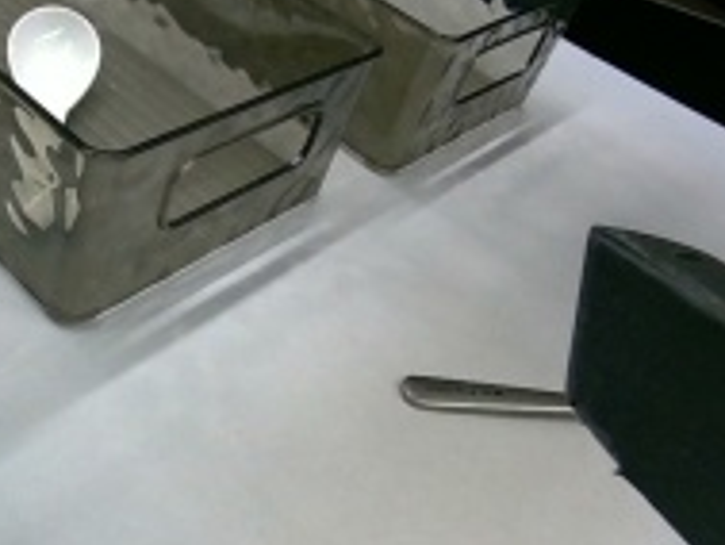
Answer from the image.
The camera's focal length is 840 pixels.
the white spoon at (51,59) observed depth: 353mm
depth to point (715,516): 87mm
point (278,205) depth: 348mm
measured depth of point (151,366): 277mm
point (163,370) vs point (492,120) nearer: point (163,370)
